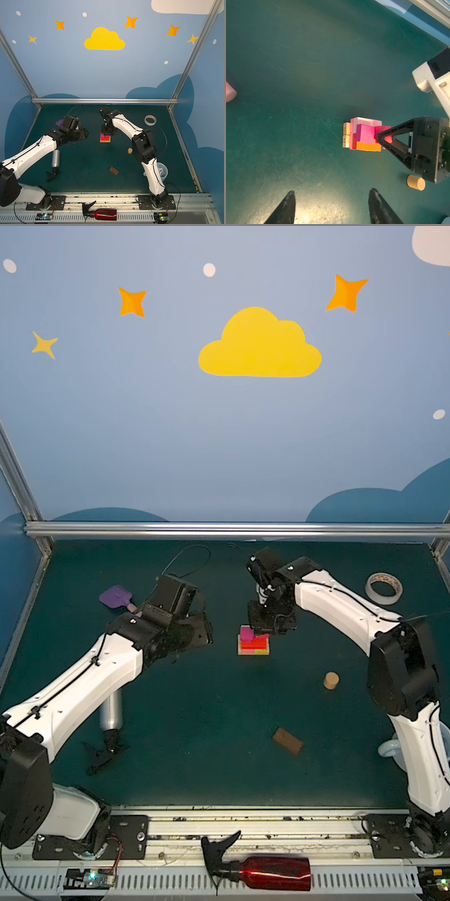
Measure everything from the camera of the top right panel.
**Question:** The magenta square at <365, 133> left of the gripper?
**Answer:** No.

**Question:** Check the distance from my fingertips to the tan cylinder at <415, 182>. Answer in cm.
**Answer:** 31.6

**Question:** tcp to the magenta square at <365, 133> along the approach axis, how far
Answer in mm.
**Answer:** 133

